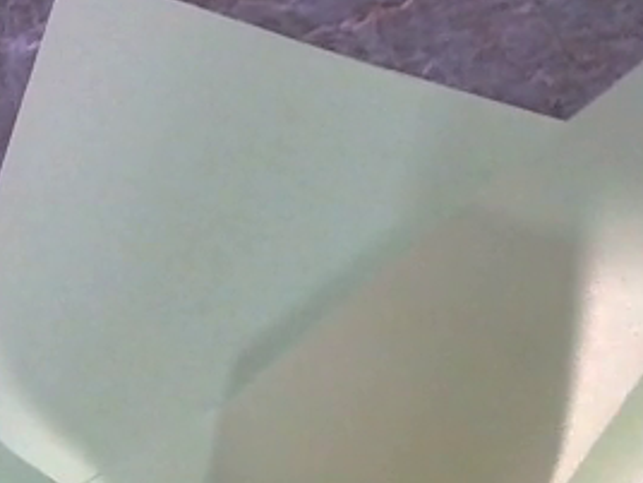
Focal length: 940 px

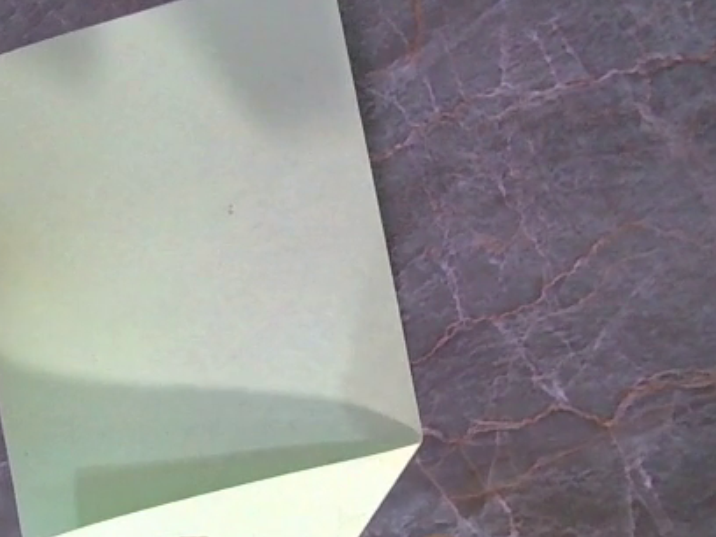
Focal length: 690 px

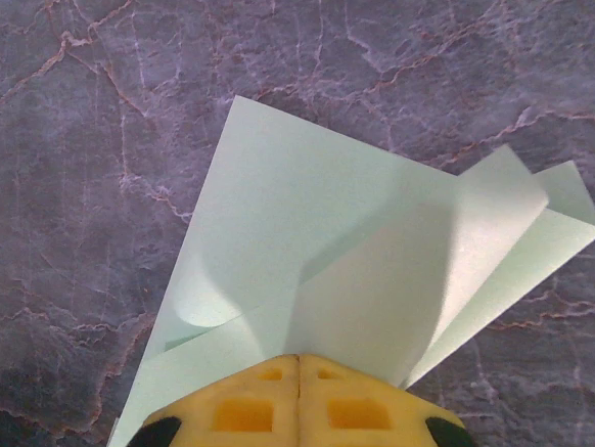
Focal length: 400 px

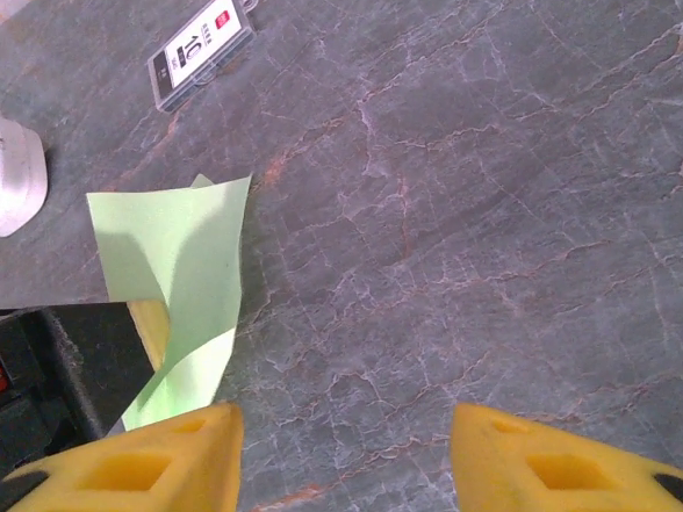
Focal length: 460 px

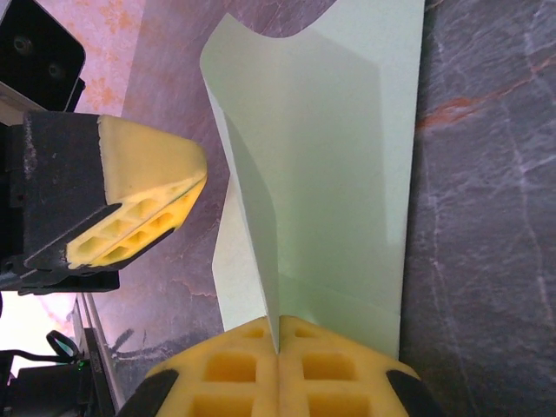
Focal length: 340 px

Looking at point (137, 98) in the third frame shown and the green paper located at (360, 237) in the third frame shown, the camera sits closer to the green paper located at (360, 237) in the third frame shown.
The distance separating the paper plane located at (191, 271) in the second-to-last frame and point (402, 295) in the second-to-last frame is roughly 13.3 cm.
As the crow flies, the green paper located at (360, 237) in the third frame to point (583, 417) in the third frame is 5.3 cm.
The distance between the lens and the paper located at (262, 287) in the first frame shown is 9.3 cm.
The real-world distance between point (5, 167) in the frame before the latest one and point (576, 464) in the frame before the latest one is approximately 43.9 cm.
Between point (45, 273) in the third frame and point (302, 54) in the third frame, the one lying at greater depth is point (45, 273) in the third frame.
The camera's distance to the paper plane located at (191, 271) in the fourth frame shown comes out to 26.8 cm.
